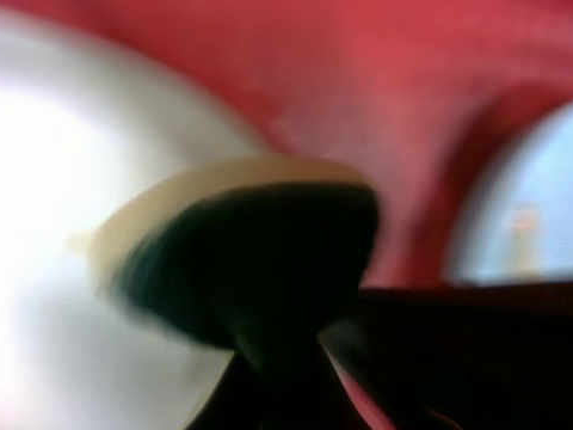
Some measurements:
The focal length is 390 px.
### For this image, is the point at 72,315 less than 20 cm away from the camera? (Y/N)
Y.

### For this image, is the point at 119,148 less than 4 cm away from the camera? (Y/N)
N.

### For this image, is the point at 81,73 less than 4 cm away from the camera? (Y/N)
N.

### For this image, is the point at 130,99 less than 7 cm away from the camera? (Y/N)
N.

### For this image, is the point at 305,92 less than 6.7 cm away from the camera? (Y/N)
N.

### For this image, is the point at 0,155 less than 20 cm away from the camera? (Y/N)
Y.

